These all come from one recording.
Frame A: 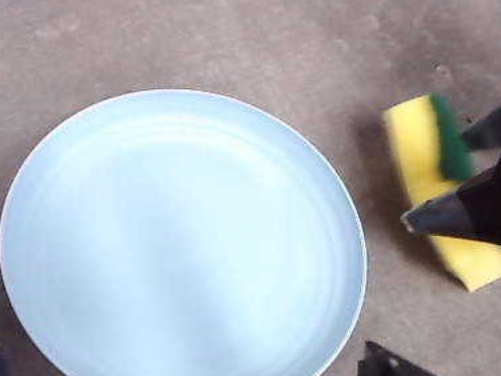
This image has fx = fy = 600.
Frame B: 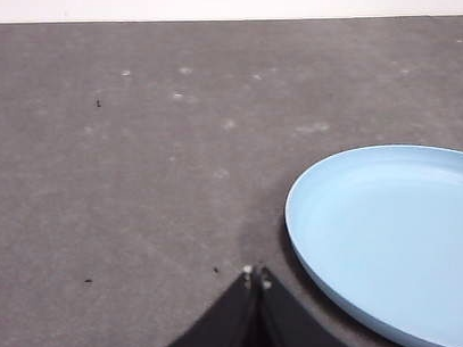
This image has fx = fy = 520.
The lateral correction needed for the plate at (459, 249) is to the right.
